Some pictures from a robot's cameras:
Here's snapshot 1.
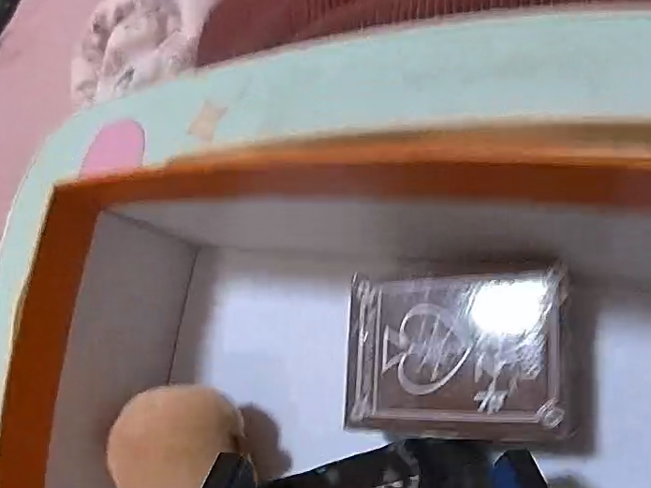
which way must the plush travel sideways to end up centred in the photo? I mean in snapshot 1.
Right.
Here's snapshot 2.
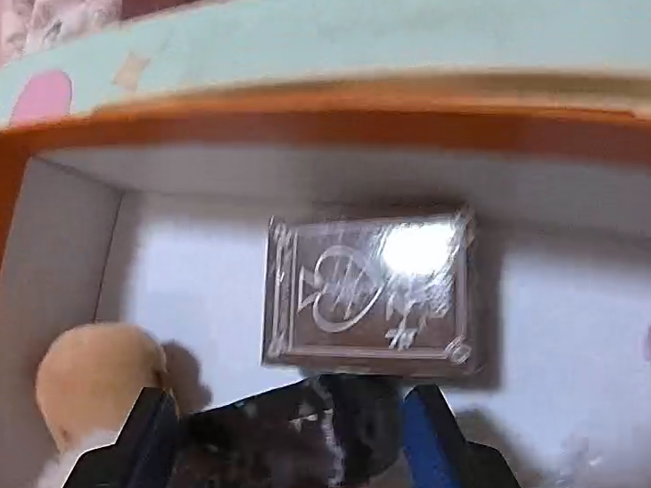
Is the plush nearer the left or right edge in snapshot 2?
Left.
